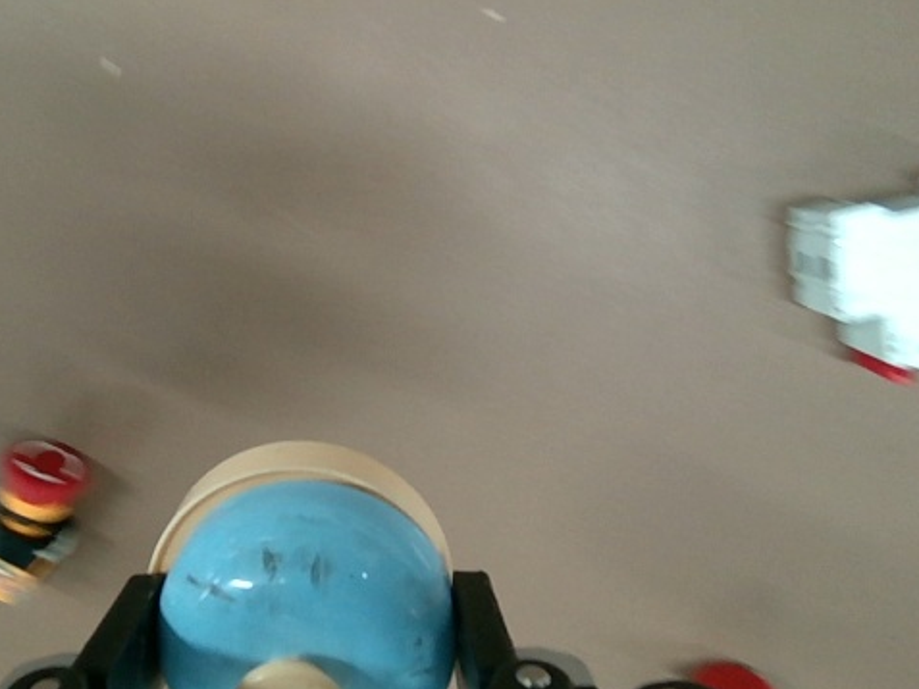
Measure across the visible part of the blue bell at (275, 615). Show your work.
True size ≈ 5.2 cm
Edges: (163, 628), (450, 597)
Apparent size = √((450 − 163)² + (628 − 597)²) = 289 px
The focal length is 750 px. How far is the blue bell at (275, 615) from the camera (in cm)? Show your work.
Distance = focal length × true size ÷ apparent size = 750 × 5.2 ÷ 289 = 13.5 cm
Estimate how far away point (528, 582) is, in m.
0.363
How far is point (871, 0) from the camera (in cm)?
28.6
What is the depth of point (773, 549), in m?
0.345
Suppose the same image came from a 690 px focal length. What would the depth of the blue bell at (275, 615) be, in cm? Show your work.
Distance = focal length × true size ÷ apparent size = 690 × 5.2 ÷ 289 = 12.4 cm
